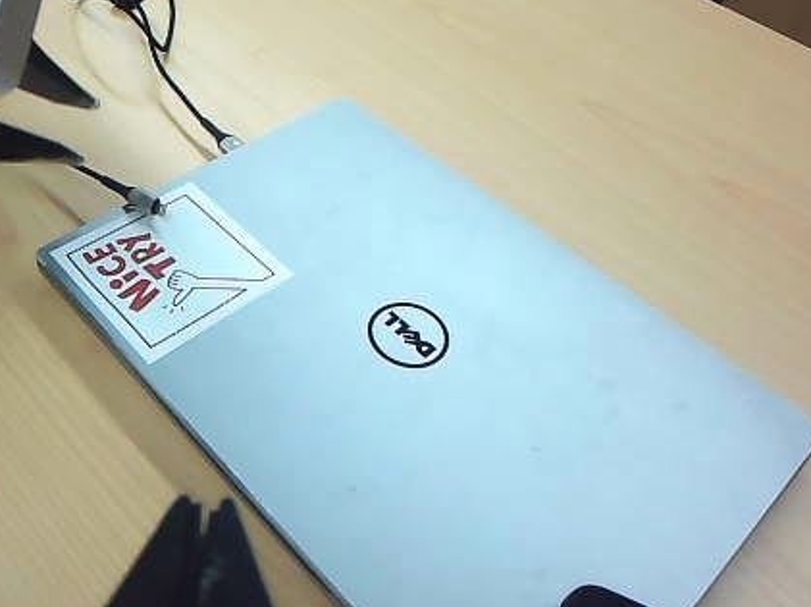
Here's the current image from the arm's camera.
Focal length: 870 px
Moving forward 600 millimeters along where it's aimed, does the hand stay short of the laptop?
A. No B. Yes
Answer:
A
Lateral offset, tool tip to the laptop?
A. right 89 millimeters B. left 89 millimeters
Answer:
A
